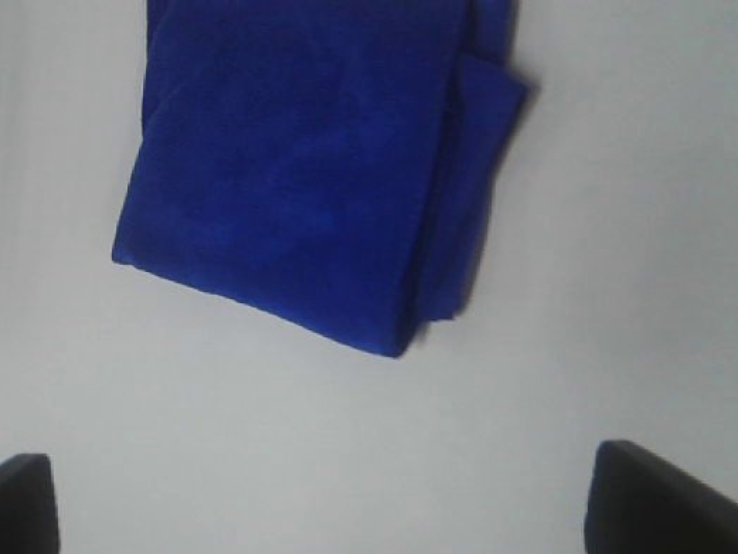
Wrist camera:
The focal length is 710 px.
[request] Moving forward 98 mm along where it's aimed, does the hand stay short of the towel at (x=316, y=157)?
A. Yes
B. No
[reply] A
